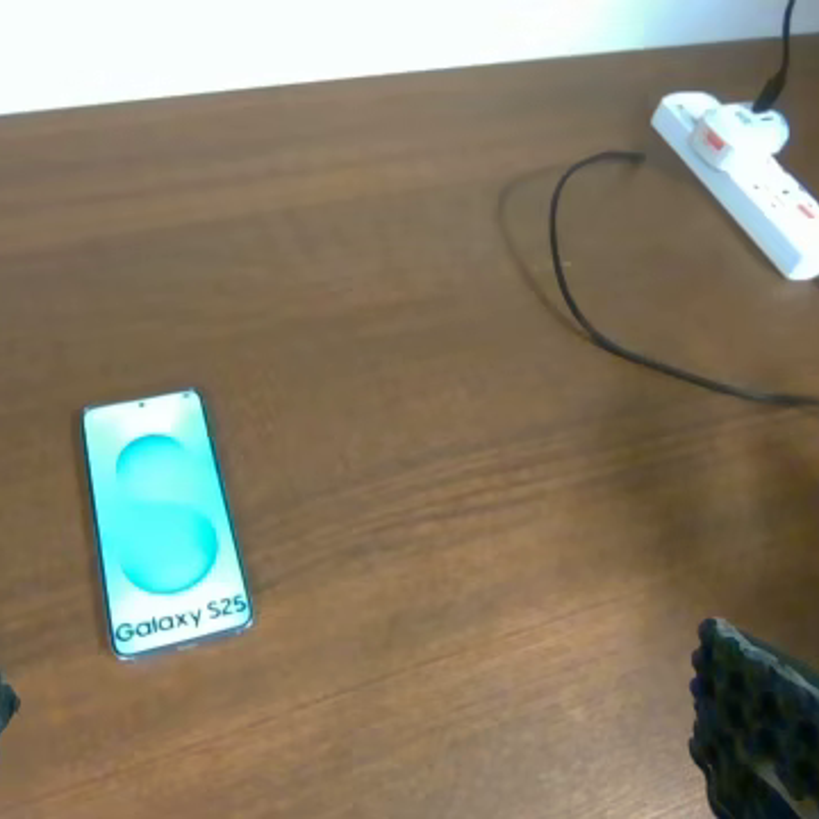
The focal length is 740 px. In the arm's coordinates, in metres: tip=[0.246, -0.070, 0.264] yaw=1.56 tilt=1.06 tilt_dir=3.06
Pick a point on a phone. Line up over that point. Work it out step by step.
Phone: pixel (178, 601)
Where the gripper would land: below the picture
Offset right in the picture ≈ -0.053 m
Offset up in the picture ≈ 0.102 m
Picture right, in the arm's axes = (cos(yaw), sin(yaw)) = (cos(1.56), sin(1.56)) = (0.011, 1.000)
Picture up, in the arm's axes = (-sin(yaw), cos(yaw)) = (-1.000, 0.011)
Move = offset right × picture right + offset up × picture up = -0.053 × (0.011, 1.000) + 0.102 × (-1.000, 0.011) = (-0.103, -0.052) m
Target = tip + move = (0.246, -0.070) + (-0.103, -0.052) = (0.143, -0.122) m
Length of the move = √((-0.103)² + (-0.052)²) = 0.115 m
Lined up already (within 0.02 m)? 0.115 ≥ 0.02, so no
